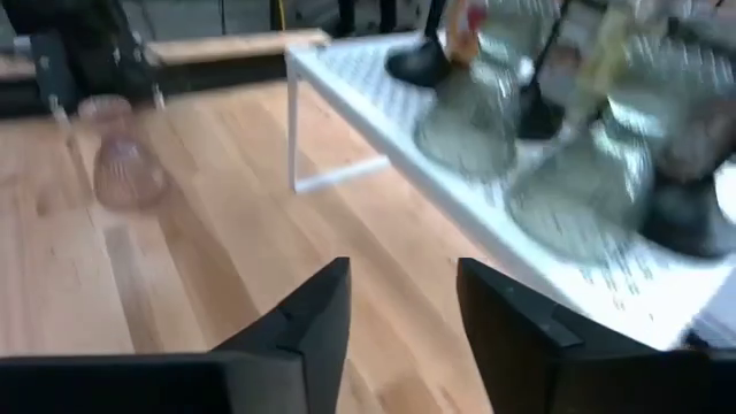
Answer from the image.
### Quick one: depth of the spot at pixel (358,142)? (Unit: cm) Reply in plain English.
The range from the camera to the spot at pixel (358,142) is 51.0 centimetres.

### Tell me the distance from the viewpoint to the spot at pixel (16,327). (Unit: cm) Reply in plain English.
The range from the camera to the spot at pixel (16,327) is 26.8 centimetres.

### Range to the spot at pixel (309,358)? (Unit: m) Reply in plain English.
The estimated depth of the spot at pixel (309,358) from the camera is 0.060 metres.

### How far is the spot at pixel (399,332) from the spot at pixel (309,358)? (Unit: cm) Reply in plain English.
The distance separating the spot at pixel (399,332) and the spot at pixel (309,358) is roughly 26.7 centimetres.

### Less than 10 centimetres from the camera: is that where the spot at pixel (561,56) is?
No

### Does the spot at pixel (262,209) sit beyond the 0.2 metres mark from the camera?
Yes

